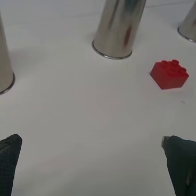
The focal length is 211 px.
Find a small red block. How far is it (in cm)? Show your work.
Position in the image: (170, 74)
Edges: (157, 62), (181, 86)
Size in pixels = sqrt((181 - 157)^2 + (86 - 62)^2) = 34 px
Real size ≈ 4.3 cm
Depth = focal length * real size / size in pixels = 211 * 4.3 / 34 = 26.7 cm
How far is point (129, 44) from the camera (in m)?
0.283
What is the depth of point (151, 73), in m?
0.275
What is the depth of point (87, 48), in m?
0.297
